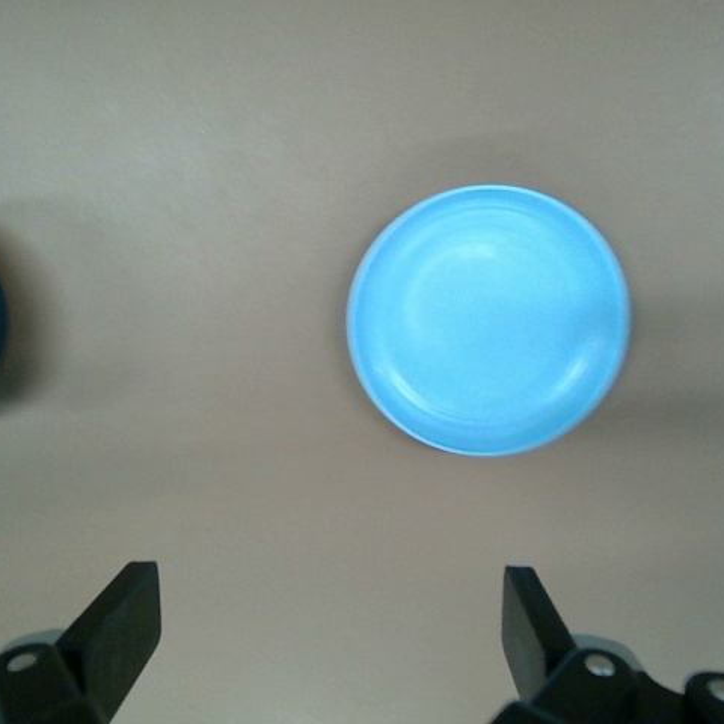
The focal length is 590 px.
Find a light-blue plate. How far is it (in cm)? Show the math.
Location: (489, 300)
Edges: (347, 320), (628, 320)
Size in the image = 628 - 347 = 281 px
Physical size ~ 20.2 cm
Depth = focal length * physical size / size in the image = 590 * 20.2 / 281 = 42.4 cm
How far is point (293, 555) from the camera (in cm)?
50.8
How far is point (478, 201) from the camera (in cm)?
41.4
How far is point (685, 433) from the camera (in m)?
0.448
